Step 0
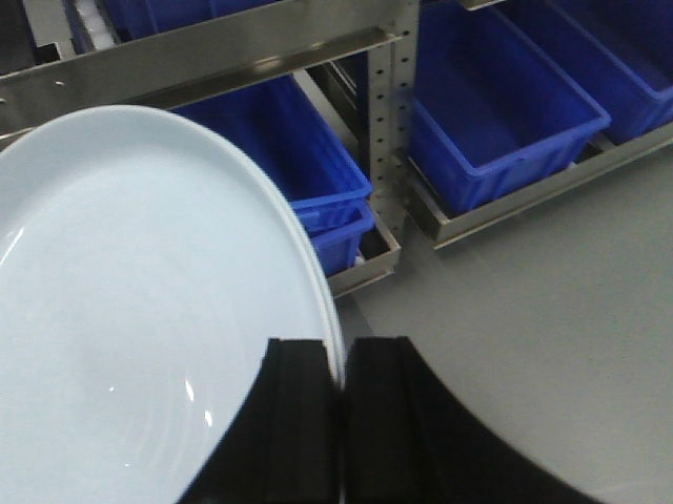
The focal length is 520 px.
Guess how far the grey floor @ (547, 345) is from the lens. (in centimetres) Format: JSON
{"value_cm": 114.3}
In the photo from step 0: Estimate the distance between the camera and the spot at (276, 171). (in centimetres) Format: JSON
{"value_cm": 112.8}
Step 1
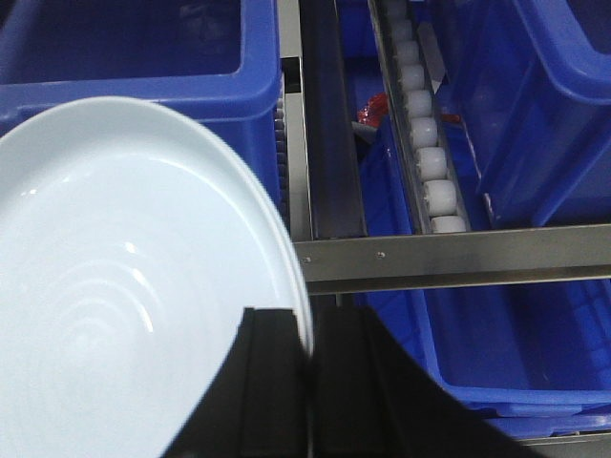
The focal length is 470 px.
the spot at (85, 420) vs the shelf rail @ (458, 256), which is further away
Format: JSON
{"value": "shelf rail @ (458, 256)"}
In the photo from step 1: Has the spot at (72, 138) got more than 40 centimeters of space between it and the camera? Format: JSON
{"value": false}
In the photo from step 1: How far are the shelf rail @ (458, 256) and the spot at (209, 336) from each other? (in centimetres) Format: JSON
{"value_cm": 27.2}
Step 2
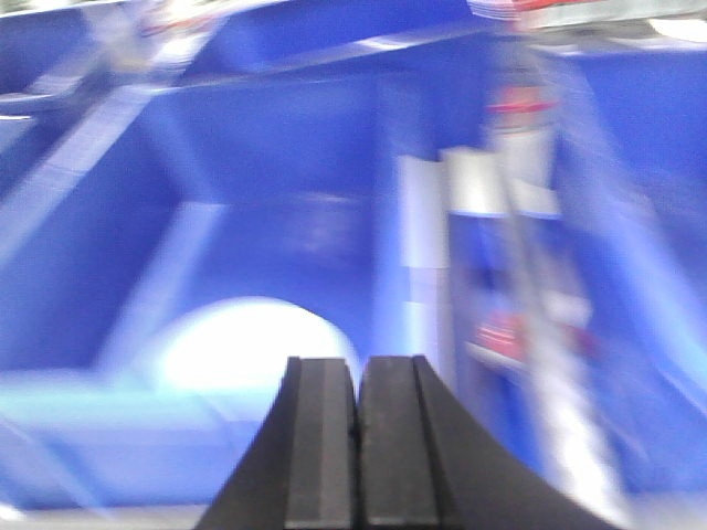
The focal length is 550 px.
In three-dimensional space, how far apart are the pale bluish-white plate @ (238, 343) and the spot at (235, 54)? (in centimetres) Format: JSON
{"value_cm": 59.7}
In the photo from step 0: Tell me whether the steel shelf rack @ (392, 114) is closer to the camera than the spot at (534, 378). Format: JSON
{"value": true}
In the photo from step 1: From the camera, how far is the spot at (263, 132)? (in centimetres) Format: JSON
{"value_cm": 24.8}
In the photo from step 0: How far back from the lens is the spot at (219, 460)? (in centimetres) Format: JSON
{"value_cm": 7.7}
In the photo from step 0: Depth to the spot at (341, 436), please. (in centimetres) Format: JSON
{"value_cm": 9.2}
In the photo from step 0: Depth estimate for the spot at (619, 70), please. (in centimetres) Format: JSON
{"value_cm": 109.1}
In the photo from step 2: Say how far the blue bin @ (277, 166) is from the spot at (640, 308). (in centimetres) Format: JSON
{"value_cm": 50.1}
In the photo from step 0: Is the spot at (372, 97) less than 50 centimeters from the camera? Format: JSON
{"value": false}
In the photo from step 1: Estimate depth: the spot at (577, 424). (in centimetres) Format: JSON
{"value_cm": 70.2}
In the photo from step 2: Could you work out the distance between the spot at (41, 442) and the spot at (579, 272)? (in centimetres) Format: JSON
{"value_cm": 43.6}
